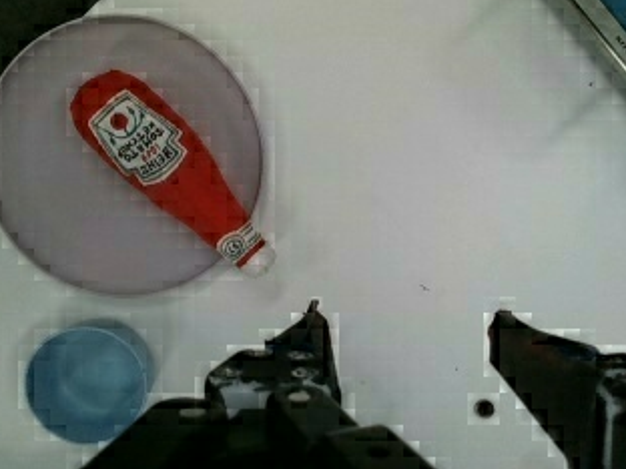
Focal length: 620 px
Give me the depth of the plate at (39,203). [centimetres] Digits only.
51.3
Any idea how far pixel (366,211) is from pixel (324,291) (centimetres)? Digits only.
7.9
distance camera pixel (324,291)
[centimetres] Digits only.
54.0
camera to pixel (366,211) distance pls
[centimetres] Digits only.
54.3
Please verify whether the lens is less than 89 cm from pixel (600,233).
yes
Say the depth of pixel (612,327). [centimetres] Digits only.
55.5
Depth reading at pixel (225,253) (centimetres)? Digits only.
49.3
